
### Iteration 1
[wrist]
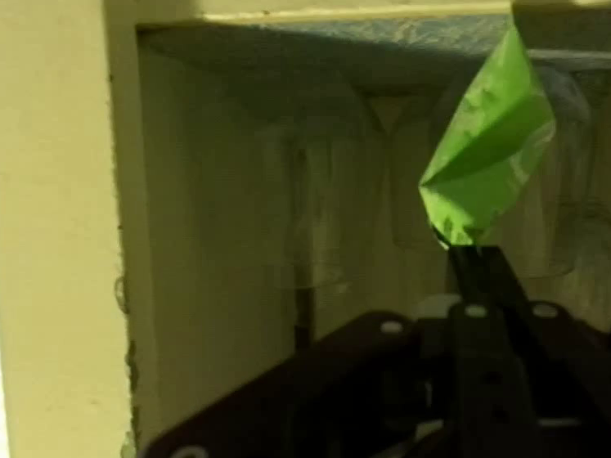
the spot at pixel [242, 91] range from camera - 0.328 m
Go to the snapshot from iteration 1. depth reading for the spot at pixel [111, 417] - 0.206 m

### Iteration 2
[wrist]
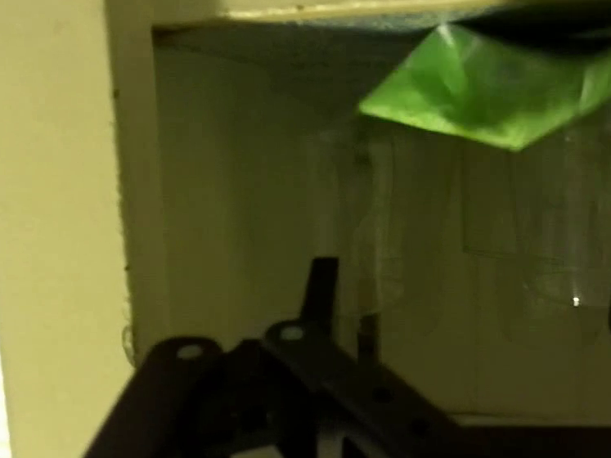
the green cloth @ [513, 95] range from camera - 0.161 m
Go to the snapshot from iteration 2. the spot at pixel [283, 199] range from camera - 0.291 m
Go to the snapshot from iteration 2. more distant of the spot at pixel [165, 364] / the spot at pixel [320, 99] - the spot at pixel [320, 99]
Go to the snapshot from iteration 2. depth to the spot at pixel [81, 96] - 0.165 m
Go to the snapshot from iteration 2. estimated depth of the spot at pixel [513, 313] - 0.429 m
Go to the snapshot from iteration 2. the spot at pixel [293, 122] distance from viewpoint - 0.292 m
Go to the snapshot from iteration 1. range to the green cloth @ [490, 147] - 0.160 m
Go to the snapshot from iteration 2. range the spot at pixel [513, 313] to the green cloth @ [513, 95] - 0.301 m
